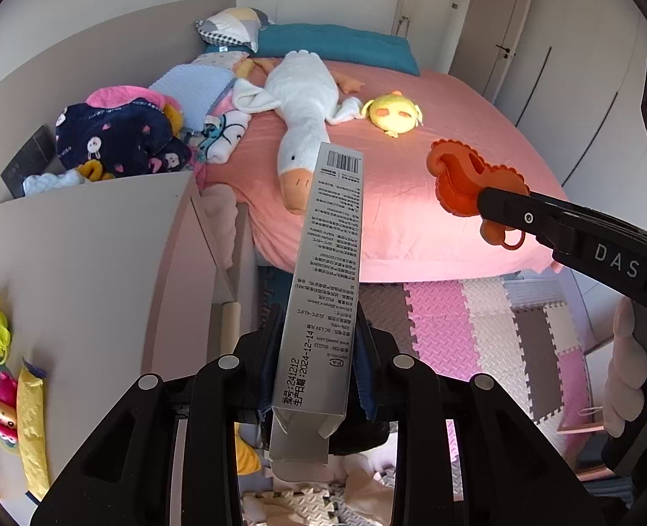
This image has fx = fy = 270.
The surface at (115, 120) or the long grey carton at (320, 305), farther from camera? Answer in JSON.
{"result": "surface at (115, 120)"}

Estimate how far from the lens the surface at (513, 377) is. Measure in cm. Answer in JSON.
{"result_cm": 87.3}

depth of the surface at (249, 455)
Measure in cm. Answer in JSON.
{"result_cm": 66.2}

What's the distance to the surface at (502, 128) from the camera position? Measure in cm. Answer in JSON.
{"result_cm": 110.7}

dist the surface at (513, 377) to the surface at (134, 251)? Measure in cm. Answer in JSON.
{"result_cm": 131.3}

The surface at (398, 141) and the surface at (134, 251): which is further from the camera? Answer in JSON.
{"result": "surface at (398, 141)"}

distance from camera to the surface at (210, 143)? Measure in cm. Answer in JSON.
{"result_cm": 62.0}

